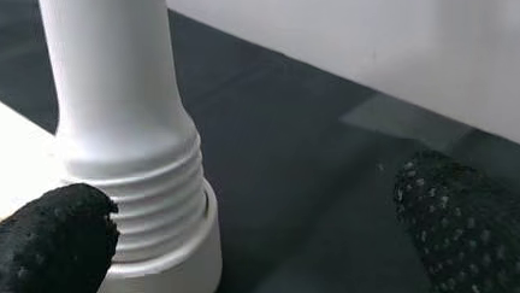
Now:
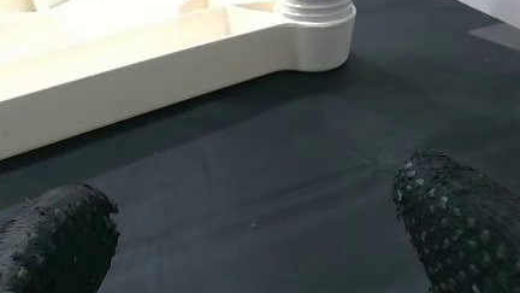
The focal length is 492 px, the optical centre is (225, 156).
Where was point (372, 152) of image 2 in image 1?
out of view
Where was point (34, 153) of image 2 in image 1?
out of view
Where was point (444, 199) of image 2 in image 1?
on the gripper
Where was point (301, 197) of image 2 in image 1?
out of view
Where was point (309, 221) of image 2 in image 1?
out of view
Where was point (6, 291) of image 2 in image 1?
on the gripper
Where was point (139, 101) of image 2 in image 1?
out of view
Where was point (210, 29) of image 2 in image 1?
out of view
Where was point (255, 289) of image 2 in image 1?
out of view
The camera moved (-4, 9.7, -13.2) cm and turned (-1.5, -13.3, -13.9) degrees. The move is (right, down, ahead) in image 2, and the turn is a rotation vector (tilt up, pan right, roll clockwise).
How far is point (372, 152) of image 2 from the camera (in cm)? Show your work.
Same point in image 1: out of view, so can't triangulate
Estimated depth ≈ 25.1 cm
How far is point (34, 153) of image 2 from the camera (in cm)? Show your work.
Same point in image 1: out of view, so can't triangulate
Estimated depth ≈ 26.9 cm
